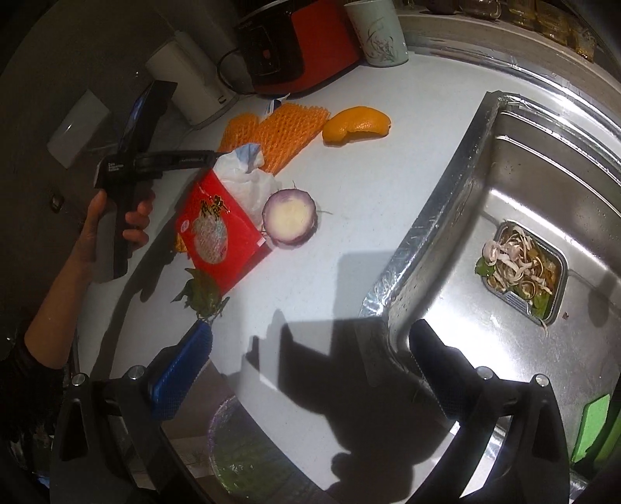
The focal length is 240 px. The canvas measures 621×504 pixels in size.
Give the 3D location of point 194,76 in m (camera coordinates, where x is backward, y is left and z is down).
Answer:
(-0.378, 0.260, -0.403)

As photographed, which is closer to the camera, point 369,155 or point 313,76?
point 369,155

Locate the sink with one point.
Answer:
(524, 217)

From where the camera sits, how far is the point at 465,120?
0.658 feet

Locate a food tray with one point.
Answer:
(522, 271)

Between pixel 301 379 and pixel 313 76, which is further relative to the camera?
pixel 313 76

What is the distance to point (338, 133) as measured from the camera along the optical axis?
23.8 cm

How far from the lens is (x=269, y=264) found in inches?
8.45

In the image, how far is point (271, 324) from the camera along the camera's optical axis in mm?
187

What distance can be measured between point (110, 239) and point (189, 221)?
0.096 metres

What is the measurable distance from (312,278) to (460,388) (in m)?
0.142

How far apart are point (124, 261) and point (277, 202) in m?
0.179

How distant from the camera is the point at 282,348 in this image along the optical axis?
0.174 meters

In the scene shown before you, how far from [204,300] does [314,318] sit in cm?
11.1

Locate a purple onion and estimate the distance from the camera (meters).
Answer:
(289, 217), 0.199 meters

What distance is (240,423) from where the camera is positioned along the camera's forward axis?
17.1 cm

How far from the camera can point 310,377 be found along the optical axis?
156 mm

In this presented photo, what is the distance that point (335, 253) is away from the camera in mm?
193

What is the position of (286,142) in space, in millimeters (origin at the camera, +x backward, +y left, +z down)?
(-266, 28, -136)

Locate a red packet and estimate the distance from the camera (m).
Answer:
(221, 233), 0.222 m

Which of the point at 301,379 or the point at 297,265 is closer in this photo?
the point at 301,379
